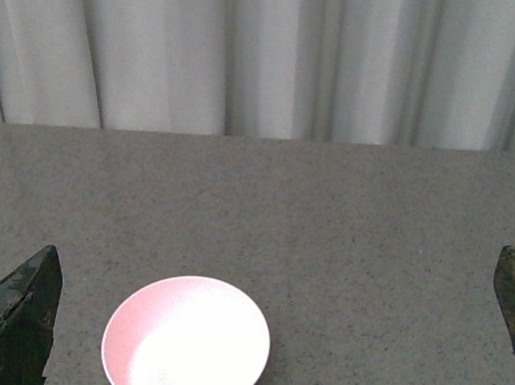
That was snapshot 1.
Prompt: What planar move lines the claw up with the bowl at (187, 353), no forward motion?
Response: left: 39 millimeters / down: 292 millimeters

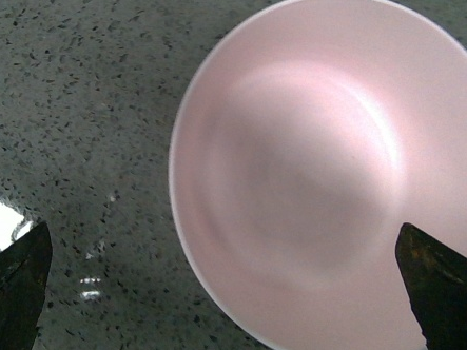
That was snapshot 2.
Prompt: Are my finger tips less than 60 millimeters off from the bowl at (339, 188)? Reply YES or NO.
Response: NO

